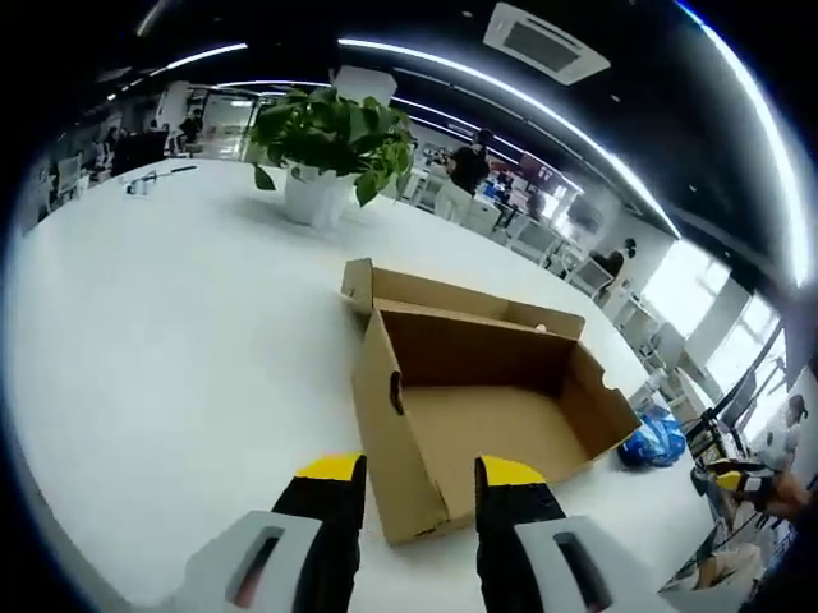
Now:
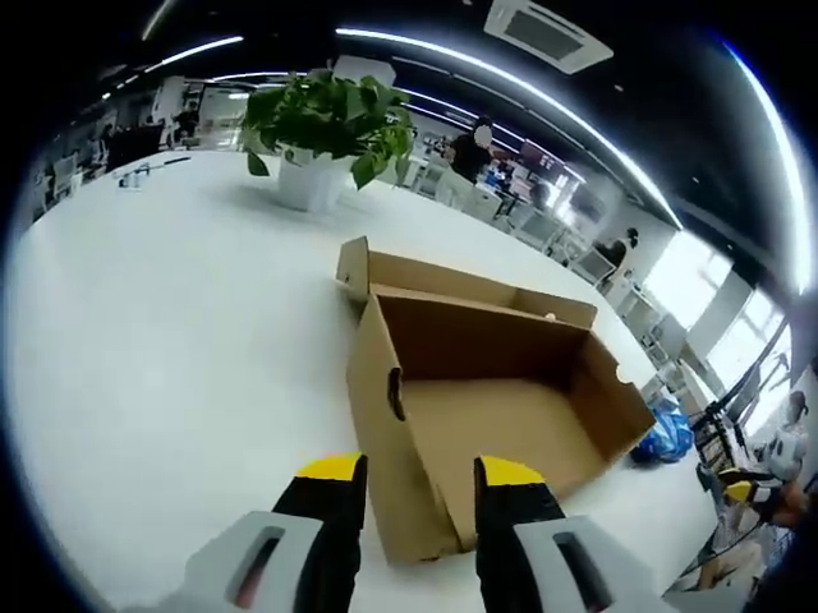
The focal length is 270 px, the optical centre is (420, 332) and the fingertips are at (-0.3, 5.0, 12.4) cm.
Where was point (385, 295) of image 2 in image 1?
[388, 310]
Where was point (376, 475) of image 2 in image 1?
[378, 467]
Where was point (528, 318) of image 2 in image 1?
[518, 330]
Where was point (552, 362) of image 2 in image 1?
[542, 370]
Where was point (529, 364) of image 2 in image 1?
[520, 372]
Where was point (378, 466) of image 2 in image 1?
[381, 459]
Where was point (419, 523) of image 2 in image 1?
[417, 509]
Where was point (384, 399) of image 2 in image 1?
[386, 400]
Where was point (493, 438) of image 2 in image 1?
[487, 440]
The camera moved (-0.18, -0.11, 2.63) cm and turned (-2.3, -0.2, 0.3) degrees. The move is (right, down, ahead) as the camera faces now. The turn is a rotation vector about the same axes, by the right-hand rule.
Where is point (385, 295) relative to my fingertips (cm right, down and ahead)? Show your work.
In image 1: (388, 310)
Lens distortion: small
Corrected for the turn = (388, 310) rotated by (2.3, 0.2, -0.3) degrees = (389, 299)
Parallax in x = 389 - 385 = 4 px, too small to triangulate
Depth ~ 18.4 cm
Right of the camera = (x - centre x) * depth / focal length = (385 - 420) * 18.4 / 270 = -2.4 cm
Down from the camera = (y - centre y) * depth / focal length = (295 - 332) * 18.4 / 270 = -2.5 cm
From the fingertips = (right, down, depth) - fingertips = (-2.4, -2.5, 18.4) - (-0.3, 5.0, 12.4) = (-2.1, -7.5, 6.0) cm
Would the fingertips close on that exact spot? no
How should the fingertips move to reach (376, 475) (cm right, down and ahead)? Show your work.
In image 1: (378, 467)
Lens distortion: too large to triangulate
Depth ~ 14.4 cm
Right of the camera ~ -2.7 cm
Down from the camera ~ 8.6 cm
From the fingertips = (right, down, depth) - fingertips = (-2.7, 8.6, 14.4) - (-0.3, 5.0, 12.4) = (-2.4, 3.6, 2.0) cm
Would the fingertips close on that exact spot? no
